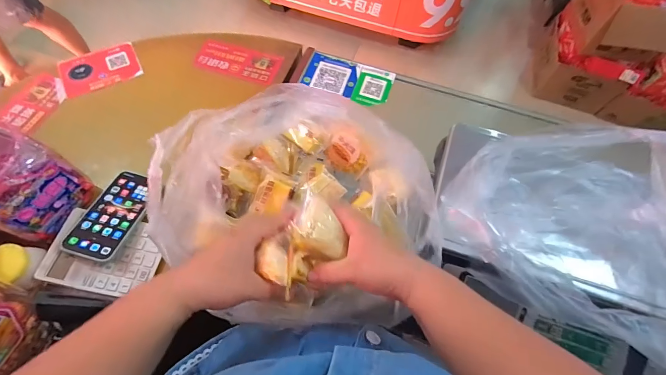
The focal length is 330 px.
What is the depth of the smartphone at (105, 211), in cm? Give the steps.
Edge pixels: (145, 177), (81, 256)
Physical size across the view ≈ 17.2 cm
Size in pixels = √((145 − 81)² + (256 − 177)²) = 102 px
Distance = focal length × physical size ÷ size in pixels = 330 × 17.2 ÷ 102 = 55.6 cm
